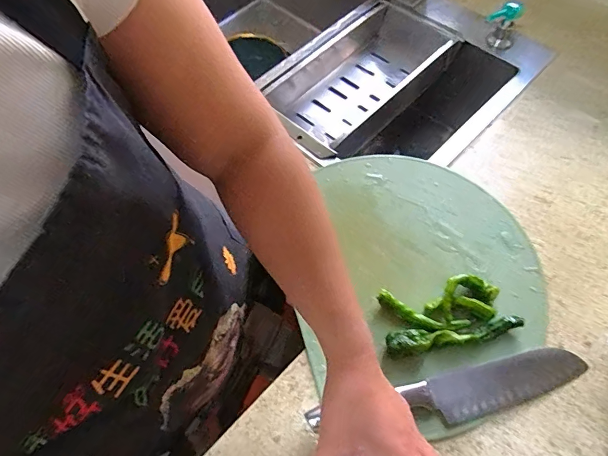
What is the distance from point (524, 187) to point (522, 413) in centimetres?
28.4

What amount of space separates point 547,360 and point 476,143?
0.301 metres

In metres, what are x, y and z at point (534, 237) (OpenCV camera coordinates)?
(0.287, 0.011, 0.511)

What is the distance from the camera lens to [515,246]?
503 mm

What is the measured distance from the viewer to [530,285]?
475 mm

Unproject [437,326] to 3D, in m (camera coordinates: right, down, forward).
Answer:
(0.146, 0.107, 0.448)

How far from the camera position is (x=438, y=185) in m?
0.549

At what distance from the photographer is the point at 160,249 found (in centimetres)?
24.4

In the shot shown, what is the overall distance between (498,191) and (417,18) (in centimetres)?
36.8

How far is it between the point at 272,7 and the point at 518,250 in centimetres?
86.3

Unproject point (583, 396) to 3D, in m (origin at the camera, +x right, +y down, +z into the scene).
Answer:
(0.286, 0.172, 0.420)

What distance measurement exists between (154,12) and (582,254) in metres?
0.521

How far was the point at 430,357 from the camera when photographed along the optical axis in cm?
42.8

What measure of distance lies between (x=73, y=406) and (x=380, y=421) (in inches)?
8.29

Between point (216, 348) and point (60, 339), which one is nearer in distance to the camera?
point (60, 339)

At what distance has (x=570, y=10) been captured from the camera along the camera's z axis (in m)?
0.667

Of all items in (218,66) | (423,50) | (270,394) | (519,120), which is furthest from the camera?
(423,50)

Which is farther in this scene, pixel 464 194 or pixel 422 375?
pixel 464 194

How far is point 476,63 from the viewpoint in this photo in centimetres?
67.1

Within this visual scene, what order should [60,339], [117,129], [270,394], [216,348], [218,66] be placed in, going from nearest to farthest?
[117,129] < [60,339] < [218,66] < [216,348] < [270,394]

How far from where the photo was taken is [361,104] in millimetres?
701

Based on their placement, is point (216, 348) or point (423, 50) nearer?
point (216, 348)

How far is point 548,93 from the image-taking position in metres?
0.628
